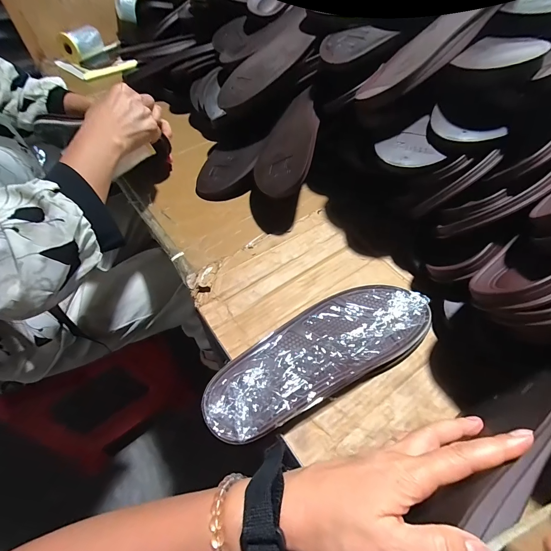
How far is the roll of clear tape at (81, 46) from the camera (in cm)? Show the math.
Edges: (63, 50), (101, 35)
Real size ≈ 11.8 cm
Size in the image = √((101 − 63)² + (50 − 35)²) = 41 px
Focal length ≈ 300 px
Distance = focal length × real size ÷ size in the image = 300 × 11.8 ÷ 41 = 86.3 cm
